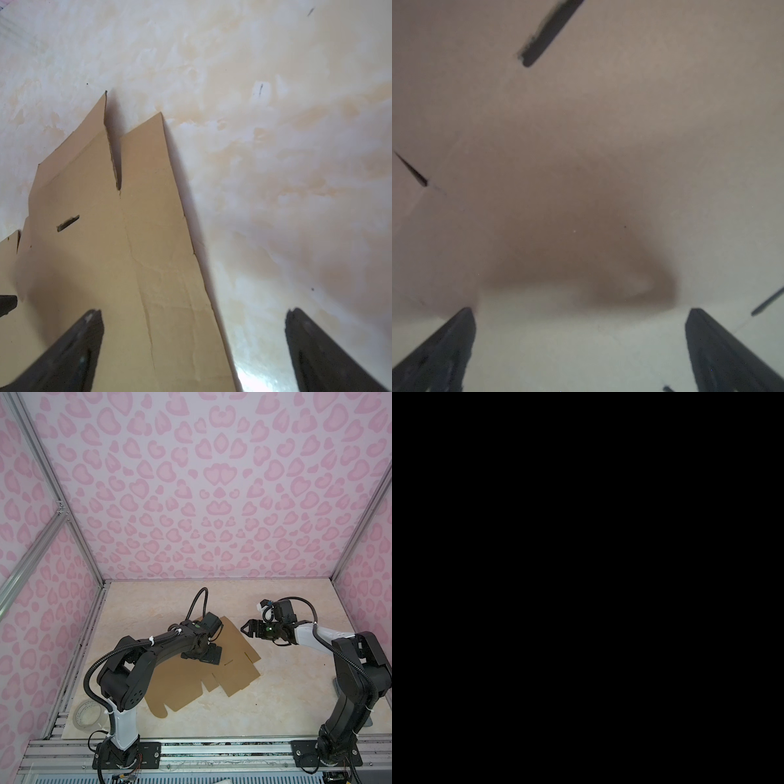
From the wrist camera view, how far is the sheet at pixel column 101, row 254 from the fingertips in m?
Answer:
about 0.128 metres
